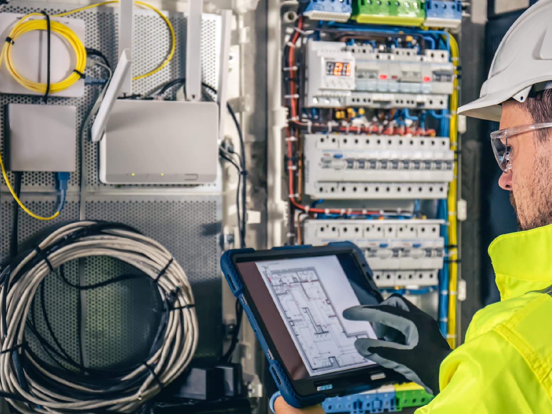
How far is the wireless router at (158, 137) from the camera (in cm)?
216.4
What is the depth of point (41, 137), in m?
2.086
